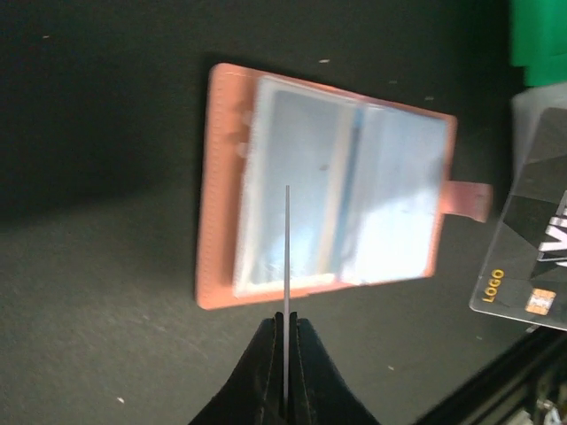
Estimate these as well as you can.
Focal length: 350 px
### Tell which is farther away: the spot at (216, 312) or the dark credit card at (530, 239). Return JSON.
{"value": "spot at (216, 312)"}

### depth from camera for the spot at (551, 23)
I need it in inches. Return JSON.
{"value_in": 7.9}

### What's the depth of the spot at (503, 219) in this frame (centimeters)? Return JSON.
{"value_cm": 13.9}

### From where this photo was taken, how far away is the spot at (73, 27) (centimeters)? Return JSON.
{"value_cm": 11.5}

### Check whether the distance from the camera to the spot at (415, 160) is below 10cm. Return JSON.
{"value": false}

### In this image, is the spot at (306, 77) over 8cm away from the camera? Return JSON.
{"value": true}

